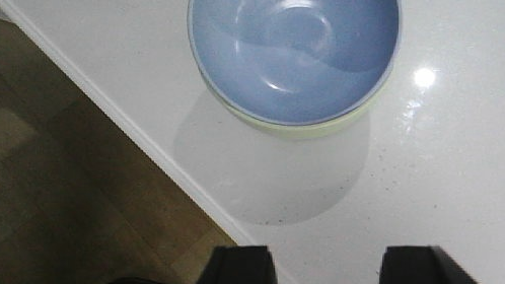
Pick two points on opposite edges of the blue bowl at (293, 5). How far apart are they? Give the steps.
Actual size: about 13.3 cm
Edge pixels: (189, 22), (399, 22)
Apparent size = 399 - 189 = 210 px
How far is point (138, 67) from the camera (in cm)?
39.0
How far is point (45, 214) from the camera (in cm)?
115.9
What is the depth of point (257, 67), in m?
0.36
